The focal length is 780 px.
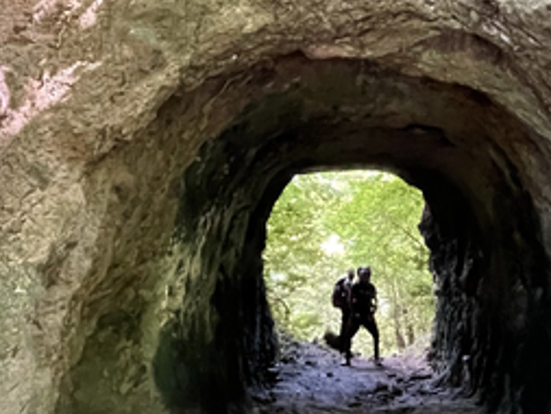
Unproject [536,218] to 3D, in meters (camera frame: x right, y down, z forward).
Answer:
(2.04, 0.09, 5.85)

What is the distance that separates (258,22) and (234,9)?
0.50ft

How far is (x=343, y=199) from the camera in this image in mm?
16809

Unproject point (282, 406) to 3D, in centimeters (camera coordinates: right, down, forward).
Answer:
(9, 215, 846)

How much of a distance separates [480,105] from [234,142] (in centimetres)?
195

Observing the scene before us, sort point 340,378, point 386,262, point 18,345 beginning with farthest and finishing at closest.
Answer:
point 386,262
point 340,378
point 18,345

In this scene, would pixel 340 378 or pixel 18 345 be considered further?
pixel 340 378

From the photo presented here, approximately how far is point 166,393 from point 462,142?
11.8 ft

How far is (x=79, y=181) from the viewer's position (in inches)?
165

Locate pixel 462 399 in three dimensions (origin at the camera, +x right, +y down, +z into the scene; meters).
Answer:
(2.15, 2.21, 8.71)

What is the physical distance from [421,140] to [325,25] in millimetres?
3898

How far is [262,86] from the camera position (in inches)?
220

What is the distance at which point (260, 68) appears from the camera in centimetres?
527

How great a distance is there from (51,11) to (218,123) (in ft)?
5.91

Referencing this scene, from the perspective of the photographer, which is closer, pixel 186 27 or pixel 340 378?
pixel 186 27

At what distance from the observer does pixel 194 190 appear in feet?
19.5

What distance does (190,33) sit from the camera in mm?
4208

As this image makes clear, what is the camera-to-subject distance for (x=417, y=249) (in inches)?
702

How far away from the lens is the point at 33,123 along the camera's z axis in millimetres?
3988

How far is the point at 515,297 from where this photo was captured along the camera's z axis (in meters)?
7.18

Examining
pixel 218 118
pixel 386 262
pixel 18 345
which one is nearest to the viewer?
pixel 18 345

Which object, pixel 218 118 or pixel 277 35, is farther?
pixel 218 118

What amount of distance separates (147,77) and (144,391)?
225 centimetres
